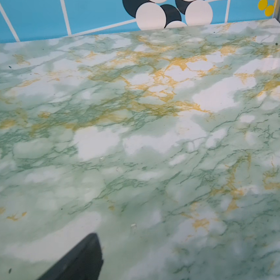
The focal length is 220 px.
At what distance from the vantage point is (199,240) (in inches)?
6.59

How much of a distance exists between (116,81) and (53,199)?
0.15 metres

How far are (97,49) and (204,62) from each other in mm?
167

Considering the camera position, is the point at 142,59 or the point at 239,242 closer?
the point at 239,242

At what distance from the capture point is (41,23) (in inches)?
16.91

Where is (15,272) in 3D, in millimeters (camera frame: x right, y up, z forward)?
(-79, -83, 190)

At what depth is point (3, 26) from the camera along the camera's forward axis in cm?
43.7

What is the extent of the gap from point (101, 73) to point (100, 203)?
17.9 centimetres

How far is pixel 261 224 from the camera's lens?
161 millimetres

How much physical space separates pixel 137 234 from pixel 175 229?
1.15 inches

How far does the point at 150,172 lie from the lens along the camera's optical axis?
21.2 centimetres

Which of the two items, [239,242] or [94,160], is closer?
[239,242]

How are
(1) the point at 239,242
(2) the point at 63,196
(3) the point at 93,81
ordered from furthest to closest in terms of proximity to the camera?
(3) the point at 93,81, (2) the point at 63,196, (1) the point at 239,242

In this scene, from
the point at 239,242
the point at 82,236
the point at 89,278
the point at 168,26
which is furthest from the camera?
the point at 168,26

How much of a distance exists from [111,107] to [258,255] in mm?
205

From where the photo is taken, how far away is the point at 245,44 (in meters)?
0.31

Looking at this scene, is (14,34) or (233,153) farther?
(14,34)

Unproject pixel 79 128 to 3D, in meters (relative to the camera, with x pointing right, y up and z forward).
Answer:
(-0.059, 0.013, 0.263)

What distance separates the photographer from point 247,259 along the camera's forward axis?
15.1 centimetres

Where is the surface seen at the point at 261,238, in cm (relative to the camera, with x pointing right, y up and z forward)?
(9.2, -7.1, 15.6)

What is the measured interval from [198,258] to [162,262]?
0.03m

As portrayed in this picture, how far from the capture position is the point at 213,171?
0.20 m

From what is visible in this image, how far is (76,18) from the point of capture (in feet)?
1.37
